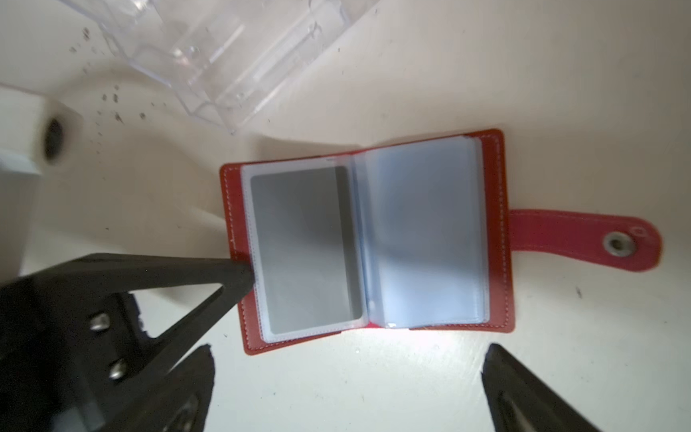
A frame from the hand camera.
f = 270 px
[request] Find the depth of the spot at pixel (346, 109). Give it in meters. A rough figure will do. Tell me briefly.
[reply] Roughly 0.16 m from the viewpoint.
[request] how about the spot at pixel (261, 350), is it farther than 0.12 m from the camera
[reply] yes
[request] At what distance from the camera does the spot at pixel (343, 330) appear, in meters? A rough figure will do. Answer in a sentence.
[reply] It's about 0.16 m away.
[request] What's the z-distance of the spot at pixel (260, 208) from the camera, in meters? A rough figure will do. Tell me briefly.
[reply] Somewhere near 0.16 m.
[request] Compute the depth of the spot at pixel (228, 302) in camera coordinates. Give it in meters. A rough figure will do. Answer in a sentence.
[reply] I'd estimate 0.15 m.
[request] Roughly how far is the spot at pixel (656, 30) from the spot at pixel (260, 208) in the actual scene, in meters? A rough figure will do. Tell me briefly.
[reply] Looks like 0.21 m.
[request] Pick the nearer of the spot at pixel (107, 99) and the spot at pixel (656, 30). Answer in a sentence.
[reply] The spot at pixel (656, 30) is closer.
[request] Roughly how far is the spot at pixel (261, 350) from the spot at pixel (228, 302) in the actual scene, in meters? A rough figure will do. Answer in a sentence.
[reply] I'd say 0.04 m.
